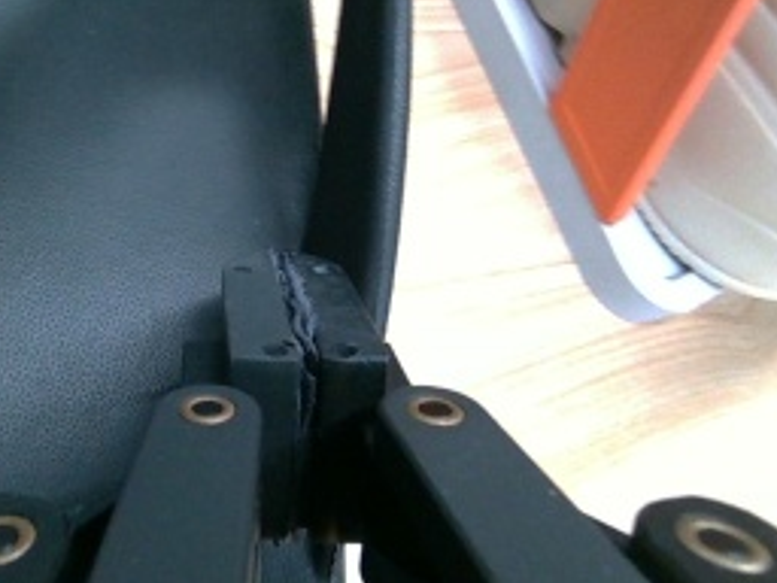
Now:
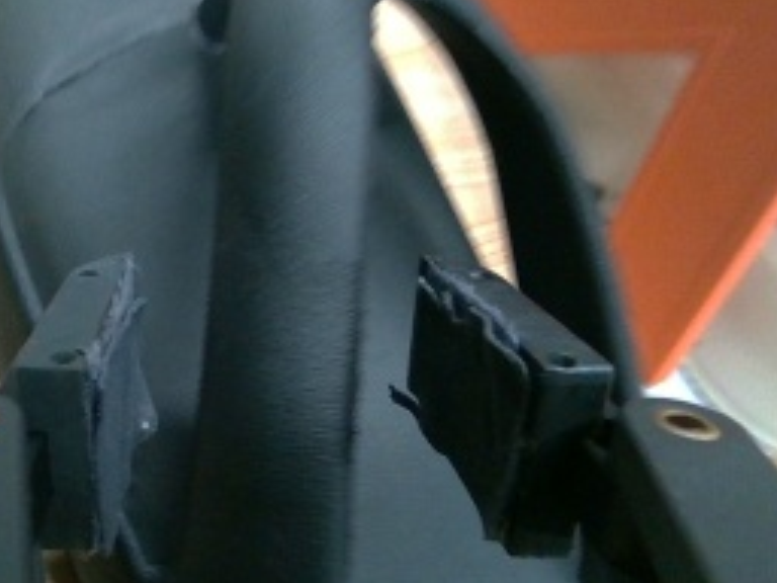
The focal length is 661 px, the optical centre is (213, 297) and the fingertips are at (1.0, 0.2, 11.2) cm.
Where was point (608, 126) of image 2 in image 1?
out of view
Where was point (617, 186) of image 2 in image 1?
[575, 27]
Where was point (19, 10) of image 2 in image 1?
out of view
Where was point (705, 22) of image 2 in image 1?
out of view
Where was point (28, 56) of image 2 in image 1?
out of view
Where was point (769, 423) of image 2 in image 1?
[716, 255]
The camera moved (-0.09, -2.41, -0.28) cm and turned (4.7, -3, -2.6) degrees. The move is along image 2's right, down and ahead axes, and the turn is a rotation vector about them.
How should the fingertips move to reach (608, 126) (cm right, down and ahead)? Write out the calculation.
In image 1: out of view, so can't triangulate
Depth ≈ 18.7 cm
Right of the camera = (x − centre x) × depth / focal length = (608 − 213) × 18.7 / 661 = 11.2 cm
Down from the camera = (y − centre y) × depth / focal length = (126 − 297) × 18.7 / 661 = -4.8 cm
From the fingertips = (right, down, depth) − fingertips = (11.2, -4.8, 18.7) − (1.0, 0.2, 11.2) = (10.2, -5.0, 7.5) cm
Would the fingertips close on that exact spot? no
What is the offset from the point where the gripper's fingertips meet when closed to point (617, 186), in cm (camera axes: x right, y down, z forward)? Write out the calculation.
In image 1: (575, 27)
Lens distortion: small
With the camera's turn undone = (575, 27) rotated by (-4.7, 3, 2.6) degrees = (621, 98)
Shift in y = 98 − 186 = -88 px
Pixels from centre = 98 − 297 = -199 px
Depth = (focal length × move down − pixels from centre × move ahead) / shift = (661 × (-2.41) − (-199) × (-0.28)) / (-88) = (-1593.01 − 55.72) / (-88) = -1648.73 / (-88) = 18.7 cm
Right of the camera = (x − centre x) × depth / focal length = (617 − 213) × 18.7 / 661 = 11.4 cm
Down from the camera = (y − centre y) × depth / focal length = (186 − 297) × 18.7 / 661 = -3.1 cm
From the fingertips = (right, down, depth) − fingertips = (11.4, -3.1, 18.7) − (1.0, 0.2, 11.2) = (10.4, -3.3, 7.5) cm
Would the fingertips close on that exact spot? no
